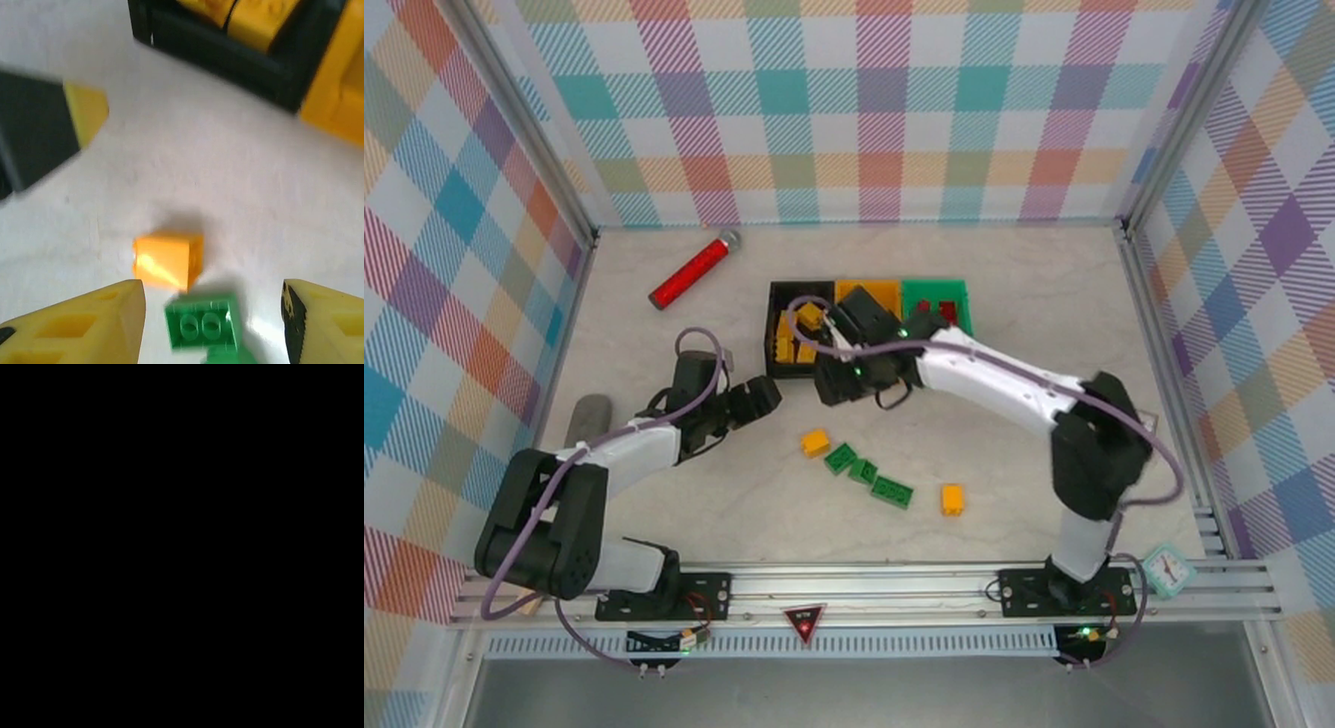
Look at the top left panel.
For the next grasp on the orange brick seen at (168, 261), shift left or shift right?
left
Robot self-check: advance 2 in in gripper direction; still short of the orange brick seen at (168, 261)? Reply YES or NO.
YES
